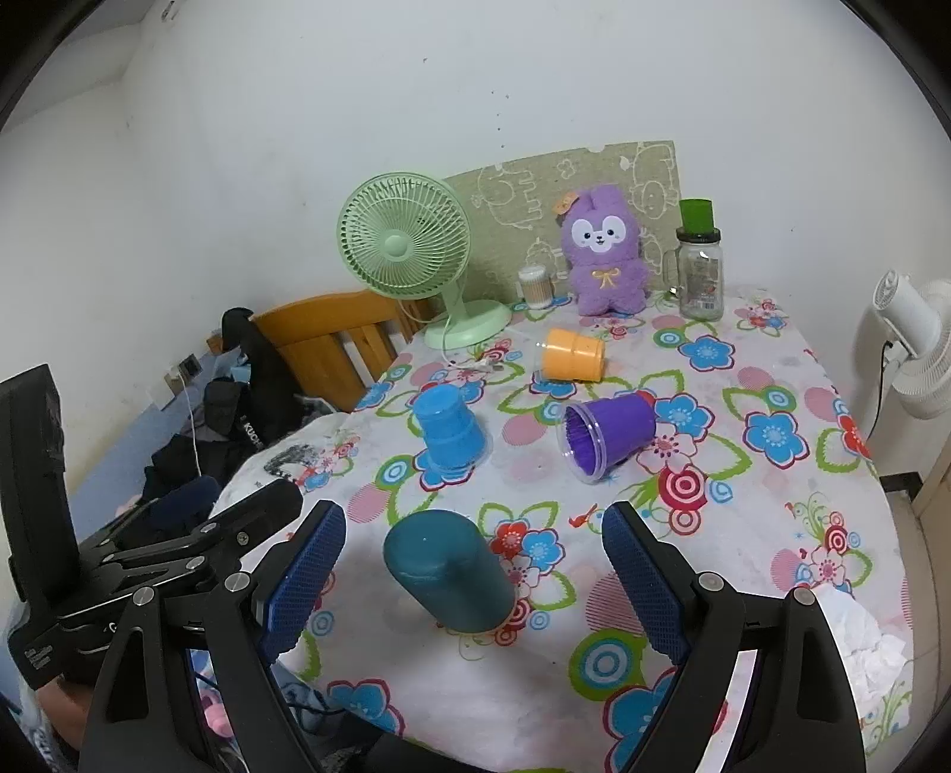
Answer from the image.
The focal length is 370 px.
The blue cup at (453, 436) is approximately 5.9cm in width.
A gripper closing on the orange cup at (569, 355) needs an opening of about 7.8cm.
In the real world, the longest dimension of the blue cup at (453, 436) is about 9.3cm.
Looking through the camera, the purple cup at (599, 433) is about 29.2cm away.
